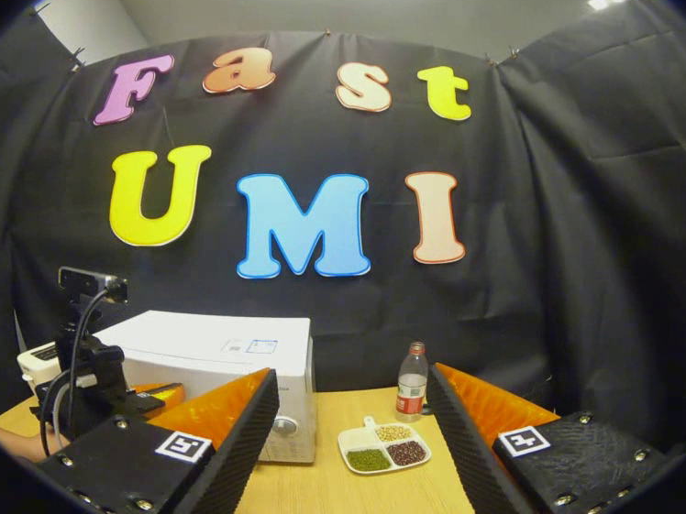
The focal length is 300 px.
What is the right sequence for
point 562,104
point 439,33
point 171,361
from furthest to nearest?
point 439,33 → point 562,104 → point 171,361

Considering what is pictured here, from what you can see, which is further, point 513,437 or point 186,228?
point 186,228

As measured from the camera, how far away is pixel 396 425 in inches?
19.98

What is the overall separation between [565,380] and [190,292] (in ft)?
3.635

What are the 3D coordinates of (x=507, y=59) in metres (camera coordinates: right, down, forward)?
(0.655, -0.892, 0.778)

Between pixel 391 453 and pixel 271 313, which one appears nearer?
pixel 391 453

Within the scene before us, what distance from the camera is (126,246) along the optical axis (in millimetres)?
649

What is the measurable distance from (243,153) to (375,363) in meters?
0.740

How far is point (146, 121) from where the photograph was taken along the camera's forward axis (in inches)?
25.96

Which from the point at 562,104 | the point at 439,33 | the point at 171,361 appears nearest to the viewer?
the point at 171,361

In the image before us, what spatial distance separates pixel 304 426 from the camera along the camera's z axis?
38.2 centimetres

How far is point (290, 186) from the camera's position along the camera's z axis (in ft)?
2.433

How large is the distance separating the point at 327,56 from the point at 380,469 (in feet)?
4.083

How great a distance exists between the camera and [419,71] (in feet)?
2.693

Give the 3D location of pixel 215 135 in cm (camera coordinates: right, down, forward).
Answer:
(-36.2, -38.6, 70.6)

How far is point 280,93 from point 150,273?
0.689m

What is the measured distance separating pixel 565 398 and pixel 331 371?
737mm

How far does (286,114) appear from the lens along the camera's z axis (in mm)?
743

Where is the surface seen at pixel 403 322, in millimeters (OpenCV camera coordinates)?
(162, 201, 768)

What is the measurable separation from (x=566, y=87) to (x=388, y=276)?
892 millimetres

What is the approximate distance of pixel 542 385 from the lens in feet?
2.306

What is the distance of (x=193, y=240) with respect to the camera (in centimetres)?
69.0

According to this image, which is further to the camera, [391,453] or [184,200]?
[184,200]
